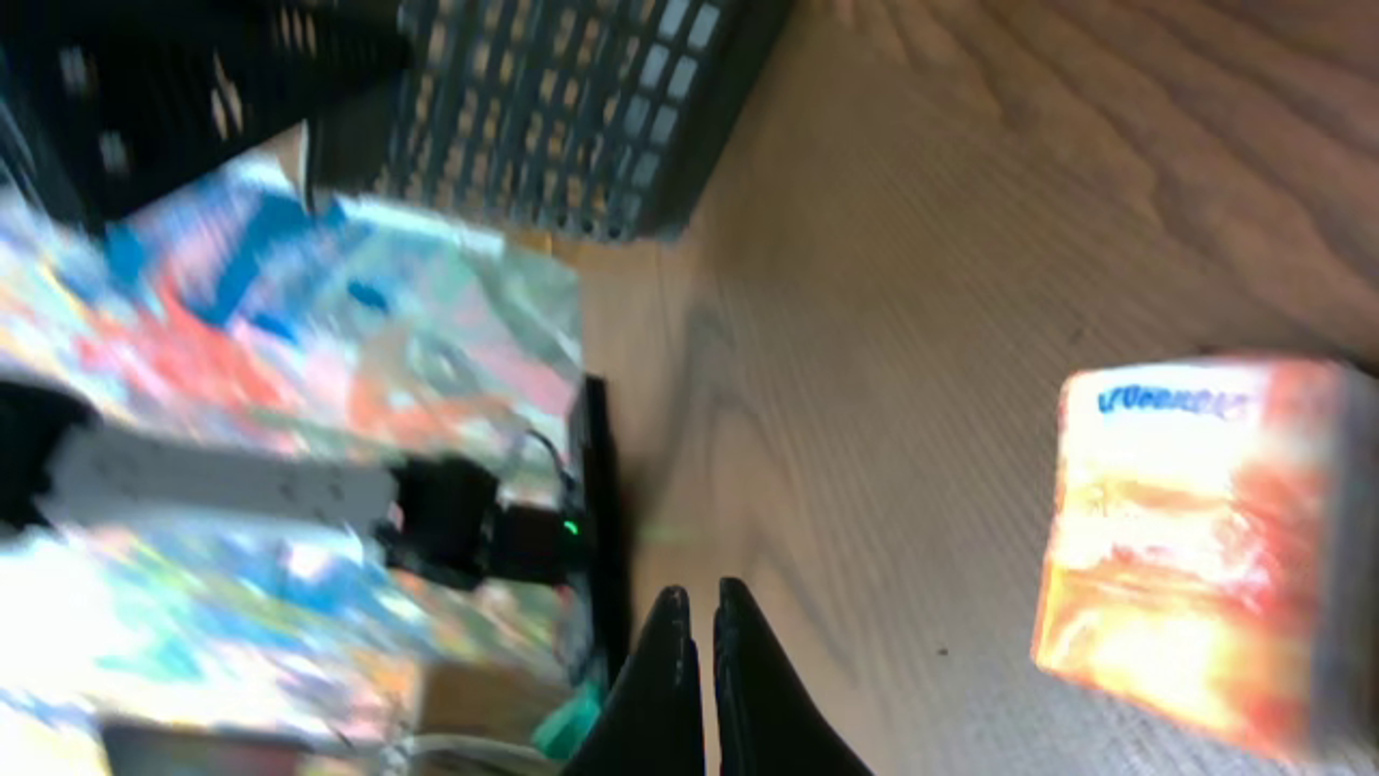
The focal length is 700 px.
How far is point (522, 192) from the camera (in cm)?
52.6
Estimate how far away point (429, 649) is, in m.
1.284
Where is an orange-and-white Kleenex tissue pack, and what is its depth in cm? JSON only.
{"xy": [1209, 593], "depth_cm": 12.7}
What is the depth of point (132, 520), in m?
0.427
